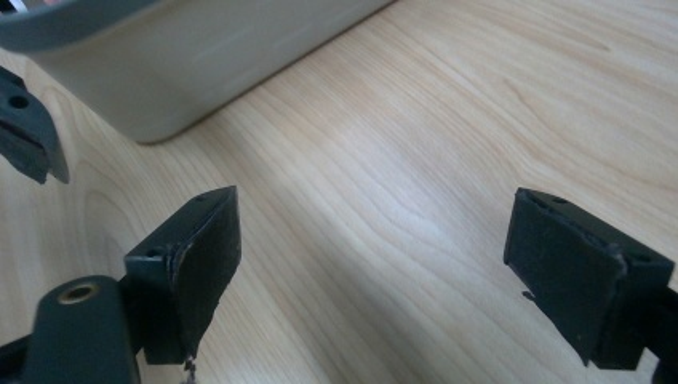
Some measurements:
### Find the distance between pixel <191, 338> and pixel <48, 140>. In centimeters, please. Reply in plain English.
Best guess: 6.1 centimeters.

### Report the depth value at pixel <112, 223>. In centimeters, please. Reply in plain English.
Approximately 18.7 centimeters.

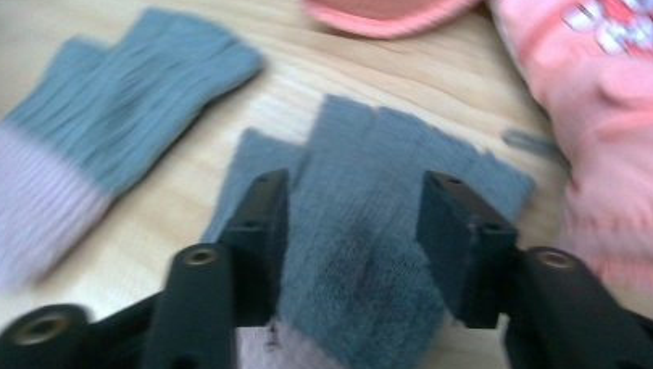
### Find the distance between pixel <637, 91> and pixel <311, 107>. In centimeters, please. Reply in plain English.
Best guess: 12.3 centimeters.

### Report the depth value at pixel <466, 102>. In centimeters, please. Reply in plain English.
Approximately 16.7 centimeters.

